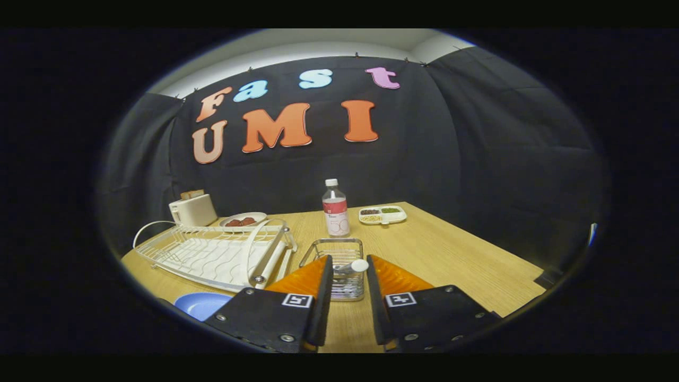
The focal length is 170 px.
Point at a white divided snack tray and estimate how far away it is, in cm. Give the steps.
Pixel: (380, 218)
Edges: (358, 215), (406, 215)
Size in the image = 406 - 358 = 48 px
Real size: about 17.8 cm
Depth = focal length * real size / size in the image = 170 * 17.8 / 48 = 63.0 cm
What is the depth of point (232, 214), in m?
0.767
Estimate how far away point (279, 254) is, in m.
0.341
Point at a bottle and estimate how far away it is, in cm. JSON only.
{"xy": [333, 198], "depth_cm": 45.0}
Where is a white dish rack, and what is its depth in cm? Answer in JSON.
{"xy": [223, 256], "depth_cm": 34.7}
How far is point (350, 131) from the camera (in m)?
0.738
